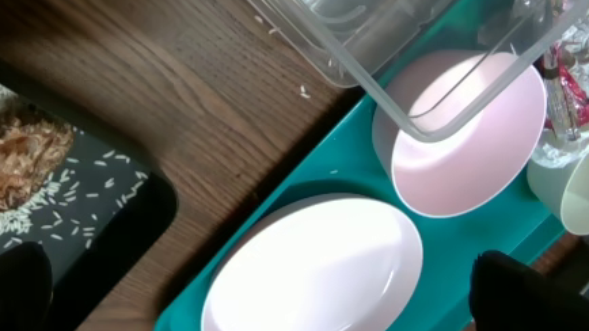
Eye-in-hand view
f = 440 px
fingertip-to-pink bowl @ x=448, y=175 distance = 276 mm.
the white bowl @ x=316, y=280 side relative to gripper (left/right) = Right.
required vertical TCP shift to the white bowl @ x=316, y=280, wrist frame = 212 mm down.
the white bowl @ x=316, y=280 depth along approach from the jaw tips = 194 mm.
